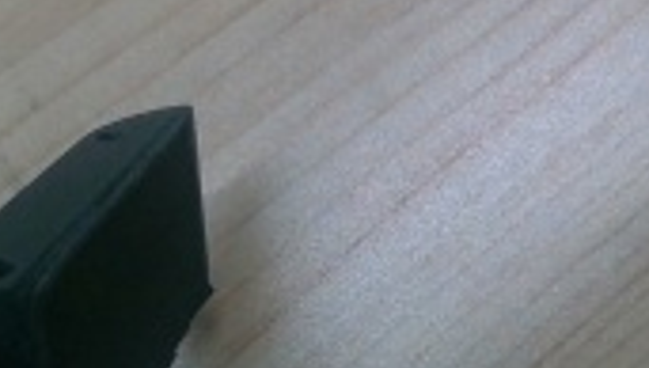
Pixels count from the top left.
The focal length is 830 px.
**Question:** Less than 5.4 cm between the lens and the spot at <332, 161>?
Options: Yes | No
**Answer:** No

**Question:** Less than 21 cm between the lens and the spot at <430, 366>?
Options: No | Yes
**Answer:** Yes

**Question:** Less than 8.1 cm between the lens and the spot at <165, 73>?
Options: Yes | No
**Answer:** No

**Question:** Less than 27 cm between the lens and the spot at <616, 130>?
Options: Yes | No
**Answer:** Yes

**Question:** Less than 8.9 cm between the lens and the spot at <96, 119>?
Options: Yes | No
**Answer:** No

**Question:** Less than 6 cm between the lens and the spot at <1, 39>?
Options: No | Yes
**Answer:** No

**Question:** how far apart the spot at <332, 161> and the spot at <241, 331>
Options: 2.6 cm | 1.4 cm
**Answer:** 2.6 cm

